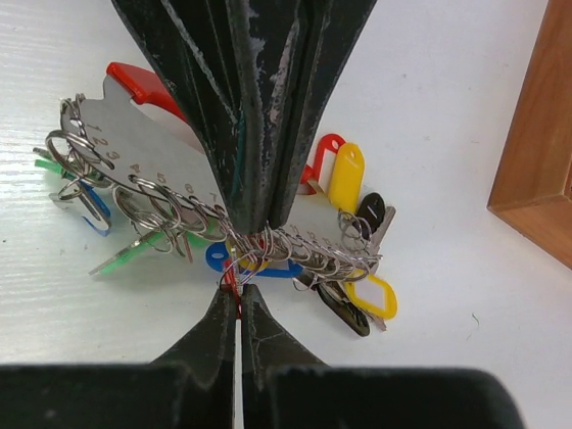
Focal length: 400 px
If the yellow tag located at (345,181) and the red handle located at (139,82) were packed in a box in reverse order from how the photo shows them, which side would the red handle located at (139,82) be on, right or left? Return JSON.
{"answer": "right"}

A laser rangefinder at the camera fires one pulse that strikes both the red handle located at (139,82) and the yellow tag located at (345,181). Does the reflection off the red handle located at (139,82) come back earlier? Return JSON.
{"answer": "yes"}

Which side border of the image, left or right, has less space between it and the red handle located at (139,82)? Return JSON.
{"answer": "left"}

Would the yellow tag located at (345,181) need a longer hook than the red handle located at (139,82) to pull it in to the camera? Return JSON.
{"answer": "yes"}

